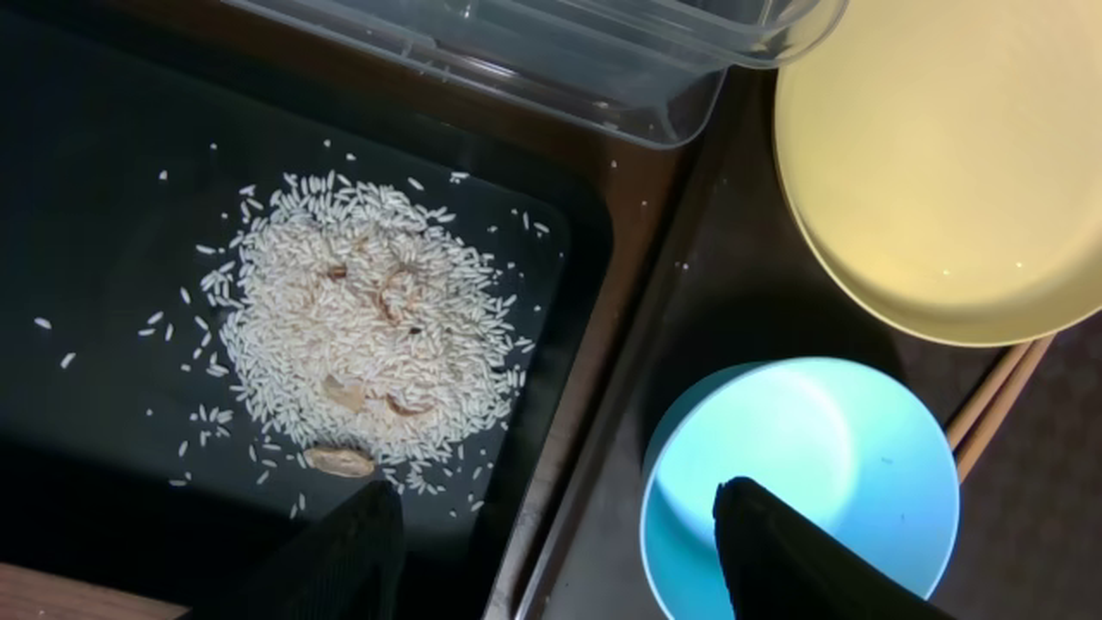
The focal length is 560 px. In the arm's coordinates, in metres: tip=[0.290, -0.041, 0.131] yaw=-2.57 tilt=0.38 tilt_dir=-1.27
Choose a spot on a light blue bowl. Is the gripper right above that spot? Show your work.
Light blue bowl: at (813, 424)
Going straight down, the gripper lands at: (517, 362)
Gap right in the picture ≈ 0.128 m
Gap up in the picture ≈ -0.028 m
Picture right, in the arm's axes = (cos(yaw), sin(yaw)) = (cos(-2.57), sin(-2.57)) = (-0.841, -0.541)
Picture up, in the arm's axes = (-sin(yaw), cos(yaw)) = (0.541, -0.841)
Move = gap right × picture right + gap up × picture up = 0.128 × (-0.841, -0.541) + (-0.028) × (0.541, -0.841) = (-0.123, -0.046) m
Goal = tip + move = (0.290, -0.041) + (-0.123, -0.046) = (0.167, -0.087) m
Length of the move = √((-0.123)² + (-0.046)²) = 0.131 m
Lined up (within 0.02 m)? 0.131 ≥ 0.02, so no
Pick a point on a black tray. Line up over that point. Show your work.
Black tray: at (112, 119)
Going straight down, the gripper lands at: (517, 362)
Gap right in the picture ≈ -0.152 m
Gap up in the picture ≈ 0.094 m
Picture right, in the arm's axes = (cos(yaw), sin(yaw)) = (cos(-2.57), sin(-2.57)) = (-0.841, -0.541)
Picture up, in the arm's axes = (-sin(yaw), cos(yaw)) = (0.541, -0.841)
Move = gap right × picture right + gap up × picture up = -0.152 × (-0.841, -0.541) + 0.094 × (0.541, -0.841) = (0.179, 0.003) m
Goal = tip + move = (0.290, -0.041) + (0.179, 0.003) = (0.469, -0.038) m
Length of the move = √(0.179² + 0.003²) = 0.179 m
Already lined up (within 0.02 m)? 0.179 ≥ 0.02, so no
